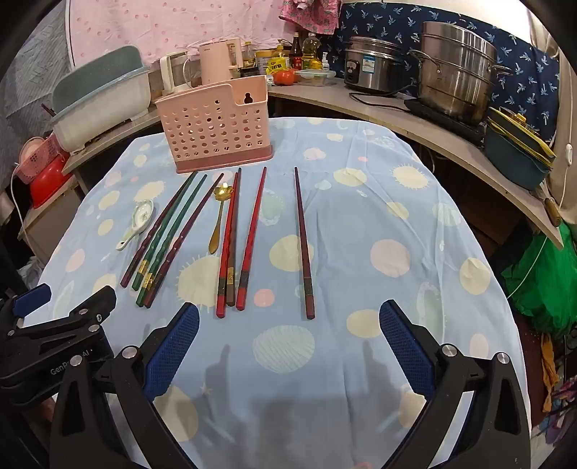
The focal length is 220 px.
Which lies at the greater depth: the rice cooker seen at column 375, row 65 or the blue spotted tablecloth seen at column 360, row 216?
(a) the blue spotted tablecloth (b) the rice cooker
(b) the rice cooker
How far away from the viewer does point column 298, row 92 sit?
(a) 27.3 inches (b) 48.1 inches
(a) 27.3 inches
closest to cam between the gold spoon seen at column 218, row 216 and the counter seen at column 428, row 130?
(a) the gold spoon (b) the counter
(a) the gold spoon
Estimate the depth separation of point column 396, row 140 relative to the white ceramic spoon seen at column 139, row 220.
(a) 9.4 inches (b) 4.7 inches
(b) 4.7 inches
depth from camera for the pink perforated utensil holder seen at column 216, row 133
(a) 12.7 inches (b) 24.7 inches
(a) 12.7 inches
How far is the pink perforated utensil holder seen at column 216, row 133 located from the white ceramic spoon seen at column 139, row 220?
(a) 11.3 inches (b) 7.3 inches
(b) 7.3 inches
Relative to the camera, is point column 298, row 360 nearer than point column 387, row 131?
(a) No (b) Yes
(b) Yes
